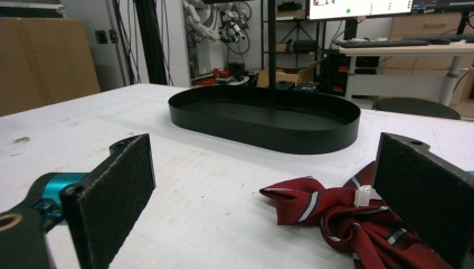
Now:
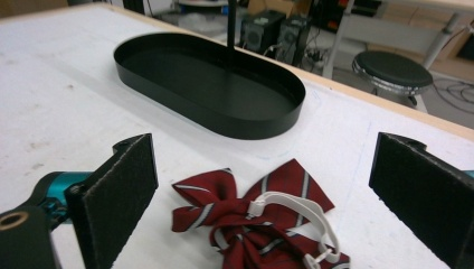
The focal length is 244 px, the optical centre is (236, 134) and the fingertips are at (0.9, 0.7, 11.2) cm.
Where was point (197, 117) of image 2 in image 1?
[257, 140]
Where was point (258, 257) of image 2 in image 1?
[390, 245]
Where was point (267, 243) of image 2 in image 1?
[390, 234]
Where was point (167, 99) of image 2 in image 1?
[223, 130]
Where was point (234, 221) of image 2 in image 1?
[346, 208]
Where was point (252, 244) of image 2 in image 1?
[375, 233]
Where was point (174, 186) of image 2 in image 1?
[263, 191]
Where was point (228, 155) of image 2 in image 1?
[303, 167]
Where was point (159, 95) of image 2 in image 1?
[215, 129]
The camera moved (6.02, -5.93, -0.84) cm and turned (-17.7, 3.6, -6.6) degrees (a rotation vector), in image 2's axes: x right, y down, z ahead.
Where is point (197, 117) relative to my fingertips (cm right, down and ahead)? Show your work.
Match in image 1: (257, 140)
Lens distortion: small
Without the rotation = (257, 140) rotated by (17.7, -3.6, 6.6) degrees = (246, 65)
Disparity in y = 65 - 117 = -52 px
Pixels from centre = 65 - 134 = -69 px
Depth = (focal length * move down - pixels from centre * move ahead) / disparity = (244 * (-5.93) - (-69) * (-0.84)) / (-52) = (-1446.92 - 57.96) / (-52) = -1504.88 / (-52) = 28.9 cm
Right of the camera = (x - centre x) * depth / focal length = (197 - 236) * 28.9 / 244 = -4.6 cm
Down from the camera = (y - centre y) * depth / focal length = (117 - 134) * 28.9 / 244 = -2.0 cm
Offset = (right, down, depth) - fingertips = (-4.6, -2.0, 28.9) - (0.9, 0.7, 11.2) = (-5.5, -2.7, 17.7) cm
Between the fingers? no
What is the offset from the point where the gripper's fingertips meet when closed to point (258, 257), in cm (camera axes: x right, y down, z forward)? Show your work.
Match in image 1: (390, 245)
Lens distortion: small
Without the rotation = (390, 245) rotated by (17.7, -3.6, 6.6) degrees = (349, 175)
Disparity in x = 349 - 258 = 91 px
Pixels from centre = 349 - 236 = 113 px
Depth = (focal length * move right - pixels from centre * move ahead) / disparity = (244 * 6.02 - 113 * (-0.84)) / 91 = (1468.88 - (-94.92)) / 91 = 1563.8 / 91 = 17.2 cm
Right of the camera = (x - centre x) * depth / focal length = (258 - 236) * 17.2 / 244 = 1.6 cm
Down from the camera = (y - centre y) * depth / focal length = (257 - 134) * 17.2 / 244 = 8.7 cm
Offset = (right, down, depth) - fingertips = (1.6, 8.7, 17.2) - (0.9, 0.7, 11.2) = (0.7, 8.0, 6.0) cm
Between the fingers? no
